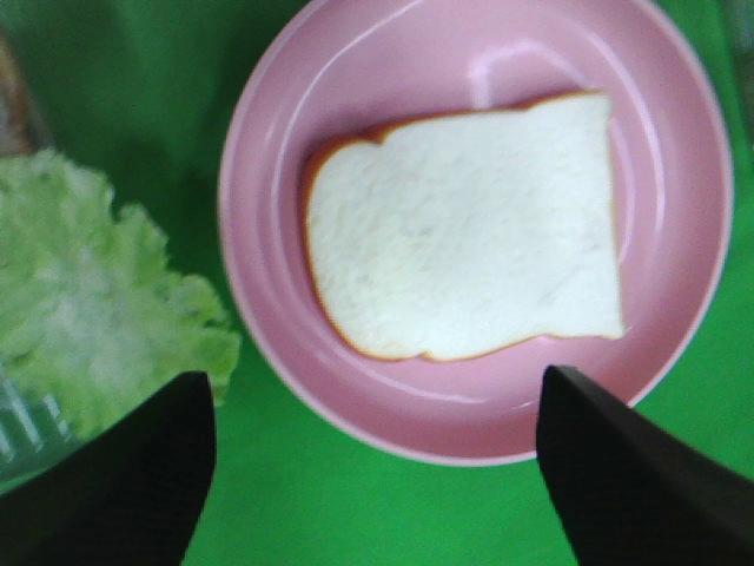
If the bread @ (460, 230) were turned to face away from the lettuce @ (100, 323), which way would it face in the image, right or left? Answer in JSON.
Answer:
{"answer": "right"}
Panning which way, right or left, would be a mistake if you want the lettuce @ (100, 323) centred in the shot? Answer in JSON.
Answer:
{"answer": "right"}
